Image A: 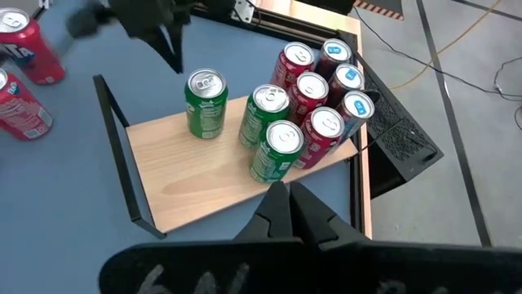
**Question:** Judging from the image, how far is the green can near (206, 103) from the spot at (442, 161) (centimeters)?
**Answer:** 202

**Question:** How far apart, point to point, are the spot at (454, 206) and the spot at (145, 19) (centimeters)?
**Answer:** 206

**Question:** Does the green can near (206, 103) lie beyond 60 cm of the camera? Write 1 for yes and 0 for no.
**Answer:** 0

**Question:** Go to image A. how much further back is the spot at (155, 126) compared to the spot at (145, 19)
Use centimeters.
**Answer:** 21

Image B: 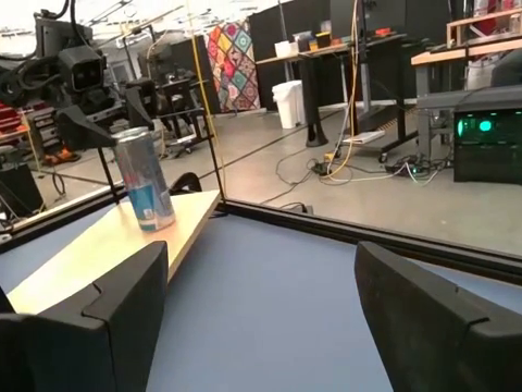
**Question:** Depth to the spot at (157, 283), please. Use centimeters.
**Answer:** 9

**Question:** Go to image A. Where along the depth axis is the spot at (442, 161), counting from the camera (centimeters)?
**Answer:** 187

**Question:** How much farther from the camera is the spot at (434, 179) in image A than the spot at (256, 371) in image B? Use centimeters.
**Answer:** 149

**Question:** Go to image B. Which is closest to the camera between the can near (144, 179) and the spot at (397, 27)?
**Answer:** can near (144, 179)

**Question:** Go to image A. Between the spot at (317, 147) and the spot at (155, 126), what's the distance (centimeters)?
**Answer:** 28

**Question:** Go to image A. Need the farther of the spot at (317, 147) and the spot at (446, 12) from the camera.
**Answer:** spot at (446, 12)

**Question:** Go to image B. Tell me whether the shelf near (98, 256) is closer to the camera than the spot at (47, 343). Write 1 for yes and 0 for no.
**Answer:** 0

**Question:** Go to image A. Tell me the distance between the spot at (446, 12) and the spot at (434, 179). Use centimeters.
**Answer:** 213

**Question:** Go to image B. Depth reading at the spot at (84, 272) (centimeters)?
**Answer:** 41

